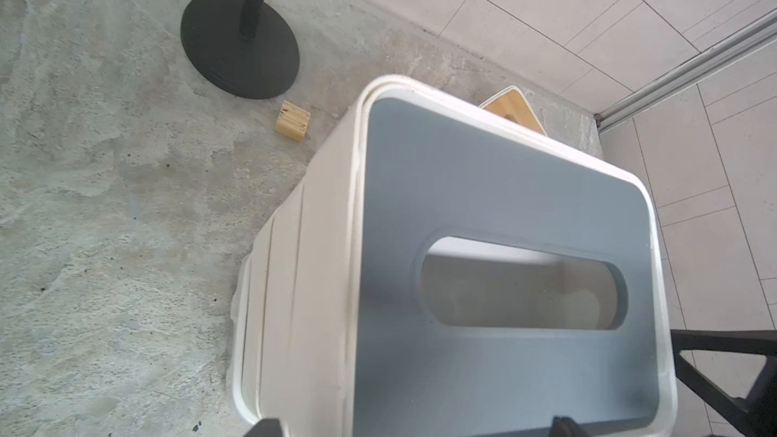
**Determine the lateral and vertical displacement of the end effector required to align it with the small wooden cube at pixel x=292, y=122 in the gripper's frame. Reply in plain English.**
13.1 cm left and 0.7 cm up, then it's aligned.

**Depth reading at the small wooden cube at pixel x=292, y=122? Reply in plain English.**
Looks like 37.5 cm.

